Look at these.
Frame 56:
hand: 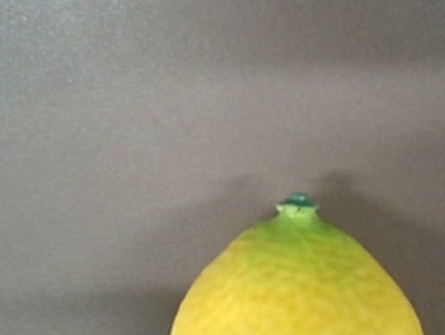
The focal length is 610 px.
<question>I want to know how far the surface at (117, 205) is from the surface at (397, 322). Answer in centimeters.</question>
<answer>approximately 7.9 cm</answer>
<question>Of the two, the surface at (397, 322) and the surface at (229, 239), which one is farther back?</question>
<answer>the surface at (229, 239)</answer>
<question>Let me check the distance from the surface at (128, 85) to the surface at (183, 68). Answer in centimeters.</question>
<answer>approximately 1.4 cm</answer>
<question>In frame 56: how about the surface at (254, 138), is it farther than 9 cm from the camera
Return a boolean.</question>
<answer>true</answer>
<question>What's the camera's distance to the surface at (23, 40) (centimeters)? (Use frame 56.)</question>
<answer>approximately 15.7 cm</answer>
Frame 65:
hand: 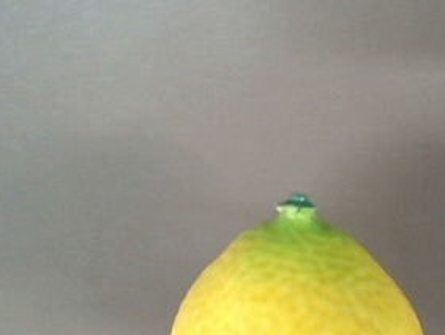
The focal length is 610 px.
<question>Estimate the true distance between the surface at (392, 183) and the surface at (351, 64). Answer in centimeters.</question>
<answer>approximately 5.4 cm</answer>
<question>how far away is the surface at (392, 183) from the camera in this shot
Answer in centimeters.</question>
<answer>approximately 25.6 cm</answer>
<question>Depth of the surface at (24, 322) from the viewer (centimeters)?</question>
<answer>approximately 30.3 cm</answer>
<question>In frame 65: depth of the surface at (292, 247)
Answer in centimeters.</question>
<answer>approximately 13.4 cm</answer>
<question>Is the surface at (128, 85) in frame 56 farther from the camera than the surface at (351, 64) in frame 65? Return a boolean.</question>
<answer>false</answer>
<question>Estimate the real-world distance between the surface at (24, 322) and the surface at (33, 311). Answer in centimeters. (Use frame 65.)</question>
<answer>approximately 0.8 cm</answer>
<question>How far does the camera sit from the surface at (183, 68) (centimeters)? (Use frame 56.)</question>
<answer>approximately 15.3 cm</answer>
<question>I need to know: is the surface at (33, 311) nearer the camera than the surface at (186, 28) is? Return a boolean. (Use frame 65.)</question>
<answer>false</answer>
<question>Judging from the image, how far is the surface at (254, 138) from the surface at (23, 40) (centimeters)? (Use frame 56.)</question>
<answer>approximately 5.9 cm</answer>
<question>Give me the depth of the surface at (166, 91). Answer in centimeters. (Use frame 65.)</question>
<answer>approximately 26.1 cm</answer>
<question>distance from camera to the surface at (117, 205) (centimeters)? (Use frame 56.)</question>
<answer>approximately 16.7 cm</answer>
